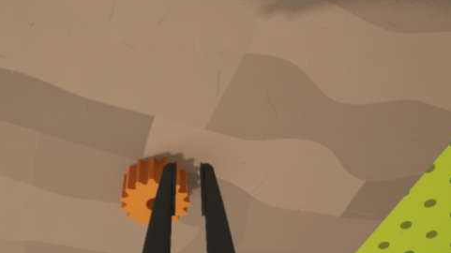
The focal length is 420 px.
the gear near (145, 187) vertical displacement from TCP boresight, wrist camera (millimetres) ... 78 down
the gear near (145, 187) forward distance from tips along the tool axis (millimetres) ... 66
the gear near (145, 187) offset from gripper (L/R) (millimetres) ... 22 left
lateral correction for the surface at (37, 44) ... left
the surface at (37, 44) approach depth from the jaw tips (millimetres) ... 84
